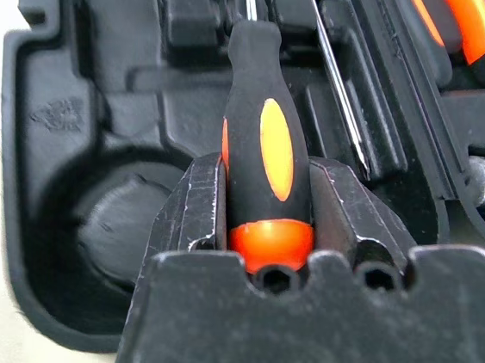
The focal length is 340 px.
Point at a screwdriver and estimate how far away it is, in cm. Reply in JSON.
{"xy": [264, 154], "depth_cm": 8.4}
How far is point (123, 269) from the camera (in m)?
0.102
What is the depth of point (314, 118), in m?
0.138
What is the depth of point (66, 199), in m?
0.107
